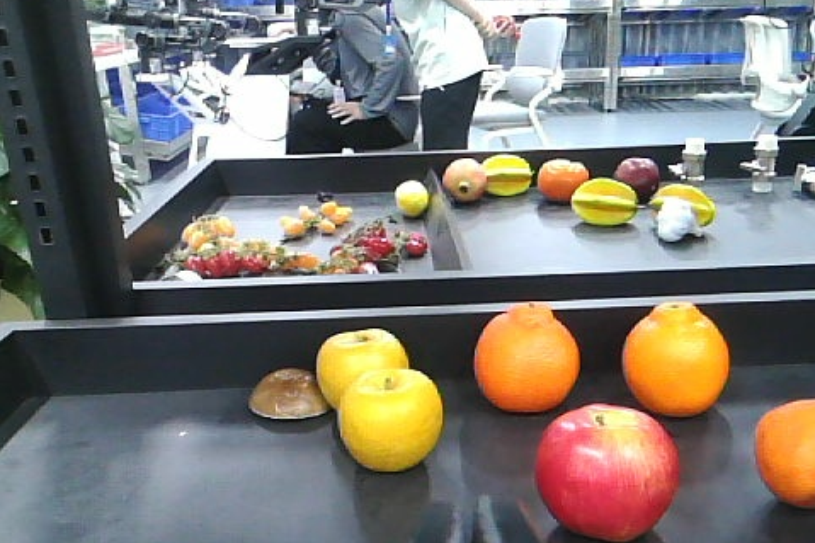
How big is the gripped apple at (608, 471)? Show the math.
Actual size ≈ 9.5 cm
Edge pixels: (536, 457), (678, 486)
Apparent size = sqrt((678 - 536)^2 + (486 - 457)^2) = 145 px
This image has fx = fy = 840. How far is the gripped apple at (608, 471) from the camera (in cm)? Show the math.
Depth = focal length * actual size / apparent size = 840 * 9.5 / 145 = 55.0 cm
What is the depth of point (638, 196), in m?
1.495
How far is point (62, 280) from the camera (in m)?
0.819
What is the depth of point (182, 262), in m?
1.152
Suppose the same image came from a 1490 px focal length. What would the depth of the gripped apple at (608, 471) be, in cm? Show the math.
Depth = focal length * actual size / apparent size = 1490 * 9.5 / 145 = 97.6 cm
